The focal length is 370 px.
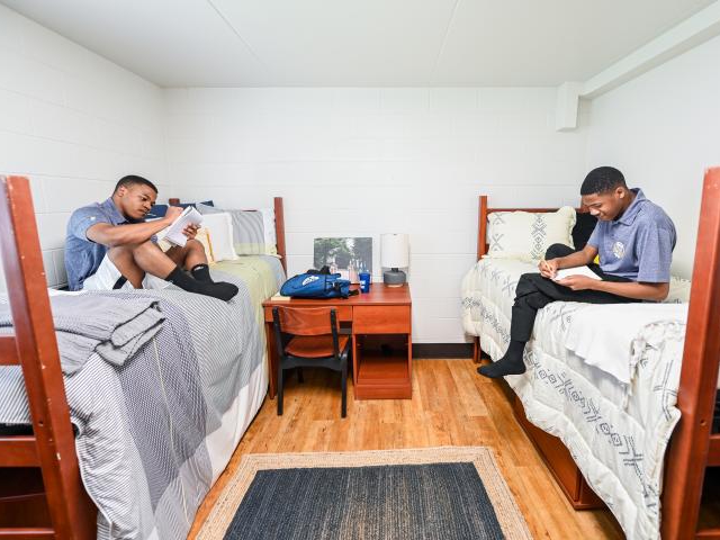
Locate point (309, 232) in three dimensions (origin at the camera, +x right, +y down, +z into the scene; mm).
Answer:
(-383, -293, 2855)

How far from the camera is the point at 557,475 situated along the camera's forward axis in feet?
5.13

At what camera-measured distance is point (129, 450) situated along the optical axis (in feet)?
3.39

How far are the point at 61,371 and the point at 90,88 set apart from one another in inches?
73.7

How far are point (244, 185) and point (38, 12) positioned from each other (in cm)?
135

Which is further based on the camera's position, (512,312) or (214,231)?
(214,231)

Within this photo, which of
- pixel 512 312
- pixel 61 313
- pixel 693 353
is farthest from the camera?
pixel 512 312

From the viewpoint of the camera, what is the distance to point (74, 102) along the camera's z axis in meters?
1.97

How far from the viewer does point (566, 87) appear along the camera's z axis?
2.51 m

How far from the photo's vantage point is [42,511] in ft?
3.72

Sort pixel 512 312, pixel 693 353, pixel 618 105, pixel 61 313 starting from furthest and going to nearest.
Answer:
pixel 618 105 → pixel 512 312 → pixel 61 313 → pixel 693 353

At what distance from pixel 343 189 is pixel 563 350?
75.1 inches

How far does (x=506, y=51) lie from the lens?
2033mm

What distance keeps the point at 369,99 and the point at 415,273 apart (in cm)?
135

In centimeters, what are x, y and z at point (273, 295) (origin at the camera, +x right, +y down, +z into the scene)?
(-58, 17, 251)

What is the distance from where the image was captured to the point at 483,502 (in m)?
1.47

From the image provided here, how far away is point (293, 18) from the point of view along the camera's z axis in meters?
1.73

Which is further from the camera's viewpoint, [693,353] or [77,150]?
[77,150]

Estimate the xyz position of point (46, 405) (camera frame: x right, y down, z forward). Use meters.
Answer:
(-0.69, 0.30, 0.84)

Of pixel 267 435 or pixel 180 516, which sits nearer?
pixel 180 516

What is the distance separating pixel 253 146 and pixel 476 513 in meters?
2.62

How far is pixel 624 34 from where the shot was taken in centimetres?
179

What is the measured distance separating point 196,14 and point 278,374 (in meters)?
1.87
